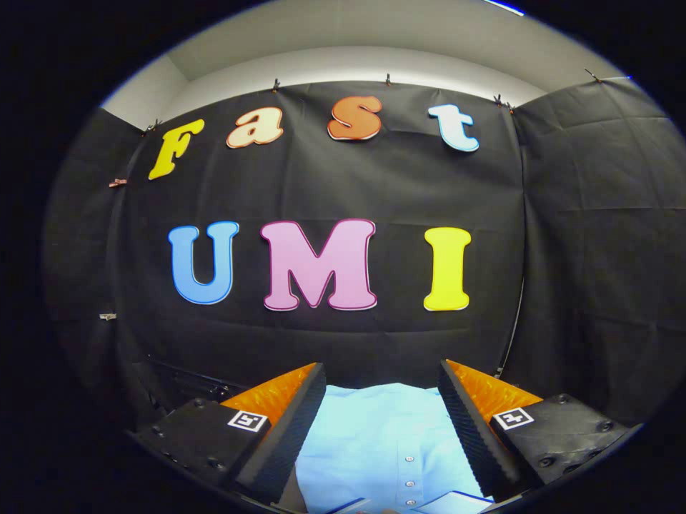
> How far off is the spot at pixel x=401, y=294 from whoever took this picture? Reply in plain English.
It's about 26.6 inches away.
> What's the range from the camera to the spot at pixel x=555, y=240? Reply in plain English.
About 21.9 inches from the camera.
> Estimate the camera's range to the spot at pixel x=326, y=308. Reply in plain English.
Looks like 26.8 inches.
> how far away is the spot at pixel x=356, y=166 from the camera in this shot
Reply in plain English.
The camera is 28.2 inches from the spot at pixel x=356, y=166.
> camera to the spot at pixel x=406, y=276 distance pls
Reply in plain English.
26.8 inches or so.
